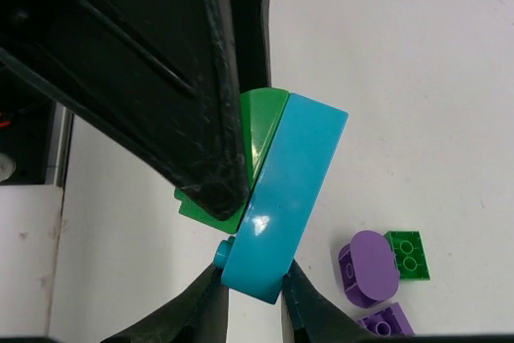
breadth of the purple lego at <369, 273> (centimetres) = 4.8
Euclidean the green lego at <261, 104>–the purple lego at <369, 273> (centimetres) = 24.1
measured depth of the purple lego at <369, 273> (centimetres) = 33.0
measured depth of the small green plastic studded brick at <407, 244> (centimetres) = 36.2
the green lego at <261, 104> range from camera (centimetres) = 12.1
